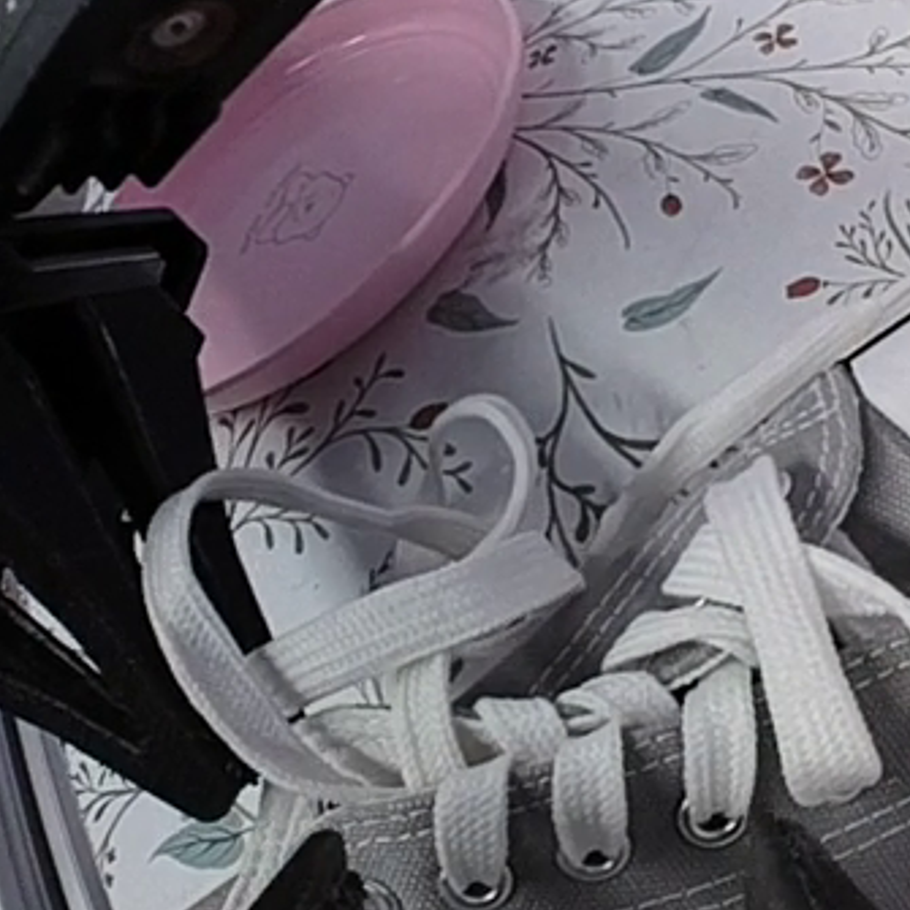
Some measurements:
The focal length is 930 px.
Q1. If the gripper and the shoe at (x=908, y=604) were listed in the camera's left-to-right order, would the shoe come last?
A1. yes

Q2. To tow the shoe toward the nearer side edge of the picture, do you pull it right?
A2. yes

